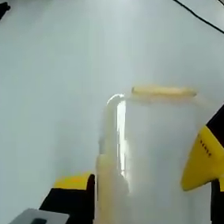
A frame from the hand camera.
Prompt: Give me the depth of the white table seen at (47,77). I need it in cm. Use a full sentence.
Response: The range from the camera to the white table seen at (47,77) is 23.6 cm.

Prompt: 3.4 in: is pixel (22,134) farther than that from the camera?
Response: Yes

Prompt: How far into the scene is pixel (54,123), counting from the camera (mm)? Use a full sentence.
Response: From the lens, pixel (54,123) is about 208 mm away.

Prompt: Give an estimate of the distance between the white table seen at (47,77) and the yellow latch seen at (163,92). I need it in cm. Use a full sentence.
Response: Going straight from the white table seen at (47,77) to the yellow latch seen at (163,92) covers 17.4 cm.

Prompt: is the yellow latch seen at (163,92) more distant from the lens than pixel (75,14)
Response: No

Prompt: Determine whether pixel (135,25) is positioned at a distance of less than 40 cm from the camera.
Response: Yes

